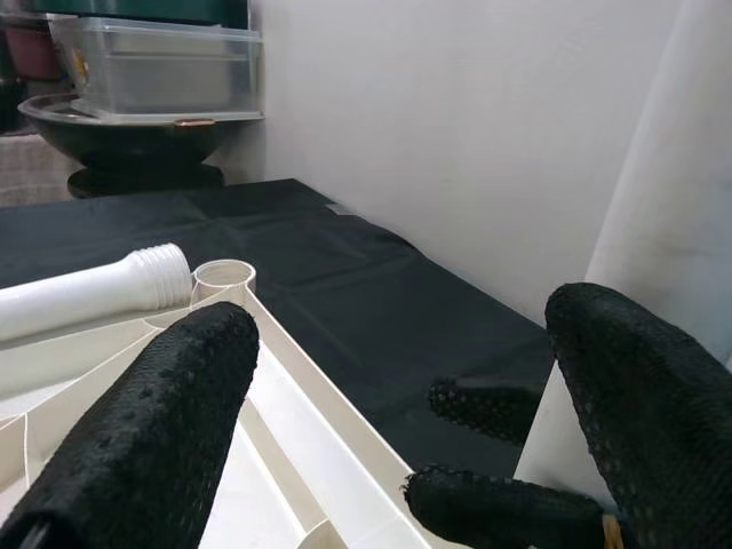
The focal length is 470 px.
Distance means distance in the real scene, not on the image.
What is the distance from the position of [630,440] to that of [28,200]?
114.9 centimetres

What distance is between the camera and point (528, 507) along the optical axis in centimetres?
13.1

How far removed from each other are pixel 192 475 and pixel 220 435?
0.43 inches

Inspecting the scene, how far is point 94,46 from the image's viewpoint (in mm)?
737

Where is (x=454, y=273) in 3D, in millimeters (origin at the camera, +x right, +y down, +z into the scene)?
(109, -6, 602)

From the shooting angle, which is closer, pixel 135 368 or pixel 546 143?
pixel 135 368

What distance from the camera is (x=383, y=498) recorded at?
25.2 cm

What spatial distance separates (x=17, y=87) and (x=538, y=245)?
1.02 meters

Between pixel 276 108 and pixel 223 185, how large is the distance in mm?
177

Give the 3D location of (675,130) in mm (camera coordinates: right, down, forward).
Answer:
(60, -29, 91)

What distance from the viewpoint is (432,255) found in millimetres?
628

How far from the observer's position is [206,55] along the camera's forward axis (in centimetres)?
76.9

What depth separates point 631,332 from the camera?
0.08 m

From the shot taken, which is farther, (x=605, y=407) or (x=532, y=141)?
(x=532, y=141)

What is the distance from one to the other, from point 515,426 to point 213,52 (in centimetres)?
81.8

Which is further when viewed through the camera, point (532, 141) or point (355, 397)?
point (532, 141)

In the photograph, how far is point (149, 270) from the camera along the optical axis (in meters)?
0.36

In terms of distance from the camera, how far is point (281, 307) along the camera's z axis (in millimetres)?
443

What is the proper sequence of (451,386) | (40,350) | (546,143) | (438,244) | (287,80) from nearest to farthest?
(451,386)
(40,350)
(546,143)
(438,244)
(287,80)

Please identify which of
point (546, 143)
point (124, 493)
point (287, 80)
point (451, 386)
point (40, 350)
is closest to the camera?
point (124, 493)

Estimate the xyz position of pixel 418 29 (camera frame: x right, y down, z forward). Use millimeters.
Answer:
(59, -311, 576)

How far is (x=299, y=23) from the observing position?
2.578ft

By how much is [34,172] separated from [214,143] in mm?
410
